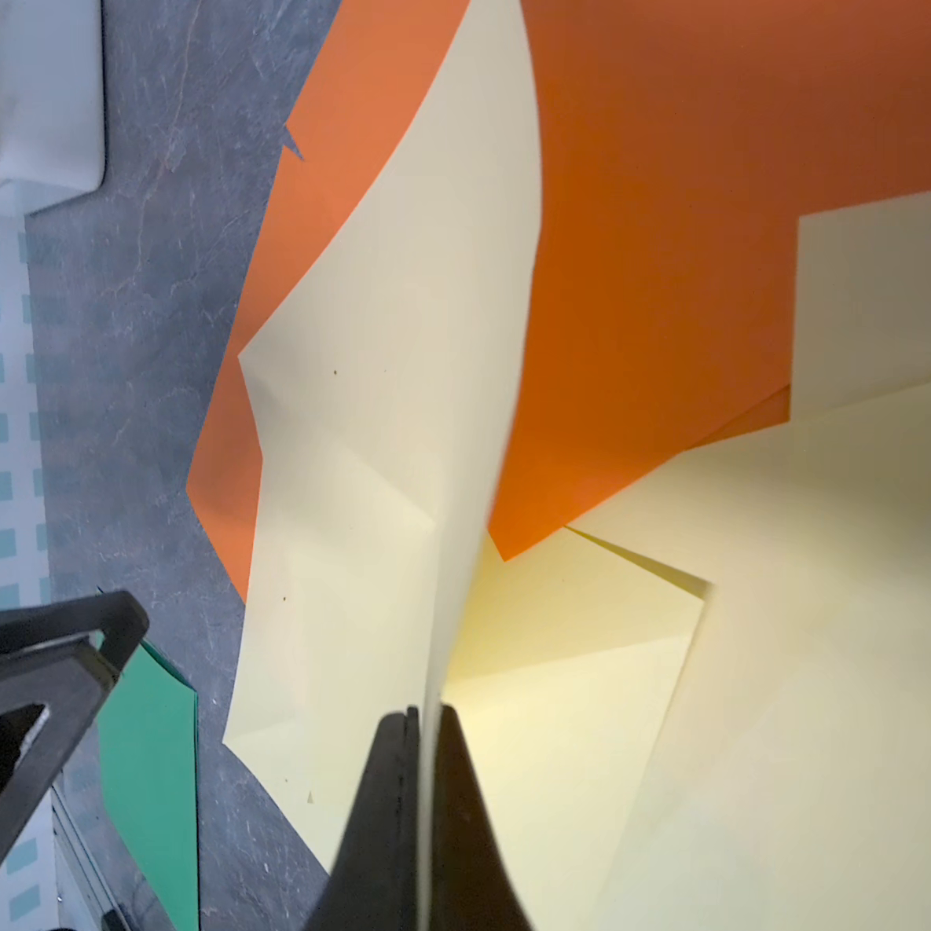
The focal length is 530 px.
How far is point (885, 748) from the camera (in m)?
0.106
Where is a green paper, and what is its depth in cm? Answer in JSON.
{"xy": [147, 721], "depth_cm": 39.1}
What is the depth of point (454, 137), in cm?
16.5
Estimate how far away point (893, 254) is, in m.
0.099
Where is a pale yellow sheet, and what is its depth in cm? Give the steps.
Location: (383, 364)
Edges: (299, 834), (426, 95)
Size in pixels = √((426 - 299)² + (834 - 95)²) = 750 px
Physical size ≈ 30.1 cm
Distance = focal length · physical size / size in pixels = 530 · 30.1 / 750 = 21.3 cm
